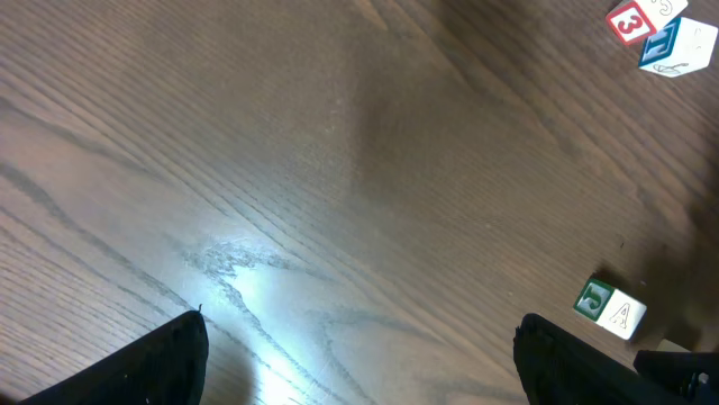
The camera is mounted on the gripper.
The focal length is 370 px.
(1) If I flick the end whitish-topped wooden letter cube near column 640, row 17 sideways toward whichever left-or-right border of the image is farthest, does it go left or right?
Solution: Left.
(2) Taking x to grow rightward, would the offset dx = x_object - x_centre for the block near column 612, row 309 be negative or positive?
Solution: Positive.
